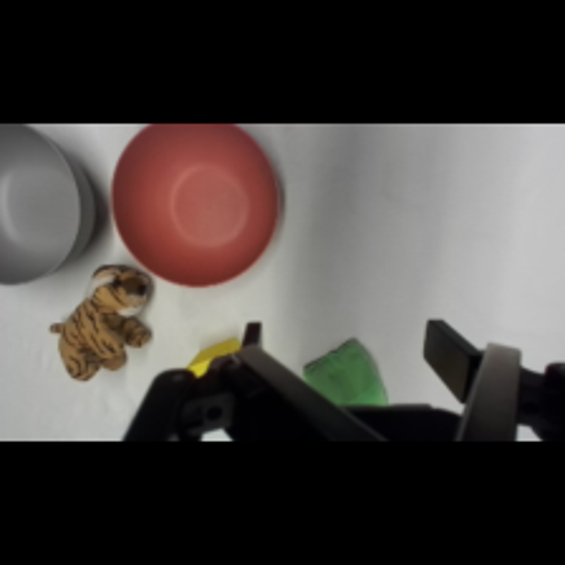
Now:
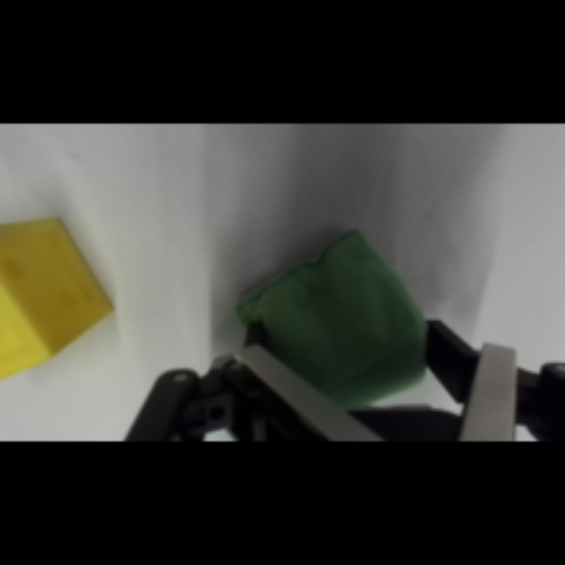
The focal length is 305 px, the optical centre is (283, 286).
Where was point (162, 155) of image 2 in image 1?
[275, 313]
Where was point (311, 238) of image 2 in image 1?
[333, 342]
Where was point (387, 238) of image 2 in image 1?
[364, 341]
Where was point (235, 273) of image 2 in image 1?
[302, 356]
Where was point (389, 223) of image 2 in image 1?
[365, 335]
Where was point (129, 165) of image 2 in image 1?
[263, 317]
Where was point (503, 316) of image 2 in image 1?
[422, 374]
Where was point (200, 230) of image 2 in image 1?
[288, 340]
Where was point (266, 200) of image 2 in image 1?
[314, 328]
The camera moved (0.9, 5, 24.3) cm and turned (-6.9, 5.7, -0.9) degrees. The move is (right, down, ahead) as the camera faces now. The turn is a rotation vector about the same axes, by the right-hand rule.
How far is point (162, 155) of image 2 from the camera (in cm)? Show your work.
In image 1: (275, 313)
Lens distortion: small
Without the rotation = (275, 313) rotated by (6.9, -5.7, 0.9) degrees = (244, 276)
Parallax in y = 276 - 155 = 121 px
Pixels from centre = 276 - 286 = -10 px
Depth = (focal length · move down - pixels from centre · move ahead) / parallax = (305 · 5 - (-10) · 24.3) / 121 = (1525 - (-243)) / 121 = 1768 / 121 = 14.6 cm
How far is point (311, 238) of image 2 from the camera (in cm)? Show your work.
In image 1: (333, 342)
Lens distortion: small
Without the rotation = (333, 342) rotated by (6.9, -5.7, 0.9) degrees = (301, 305)
Parallax in y = 305 - 238 = 67 px
Pixels from centre = 305 - 286 = 19 px
Depth = (focal length · move down - pixels from centre · move ahead) / parallax = (305 · 5 - 19 · 24.3) / 67 = (1525 - 461.7) / 67 = 1063.3 / 67 = 15.9 cm
